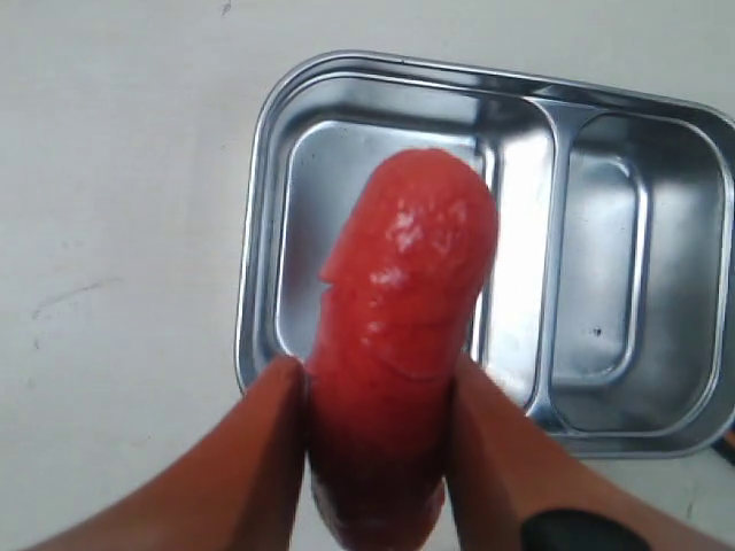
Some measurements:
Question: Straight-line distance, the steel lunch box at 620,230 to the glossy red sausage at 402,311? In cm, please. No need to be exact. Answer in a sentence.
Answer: Between the steel lunch box at 620,230 and the glossy red sausage at 402,311, the distance is 25 cm.

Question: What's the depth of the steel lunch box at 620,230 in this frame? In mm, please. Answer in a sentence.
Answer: From the lens, the steel lunch box at 620,230 is about 304 mm away.

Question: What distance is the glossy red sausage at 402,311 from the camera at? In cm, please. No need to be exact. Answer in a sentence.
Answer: From where the picture was taken, the glossy red sausage at 402,311 is about 9 cm away.

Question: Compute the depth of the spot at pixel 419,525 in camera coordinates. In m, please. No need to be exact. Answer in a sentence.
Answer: Looking through the camera, the spot at pixel 419,525 is about 0.06 m away.

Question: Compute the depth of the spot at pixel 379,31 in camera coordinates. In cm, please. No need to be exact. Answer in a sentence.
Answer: Seen from the camera, the spot at pixel 379,31 lies at a depth of 28 cm.

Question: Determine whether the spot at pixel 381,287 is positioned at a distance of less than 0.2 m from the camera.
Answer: yes

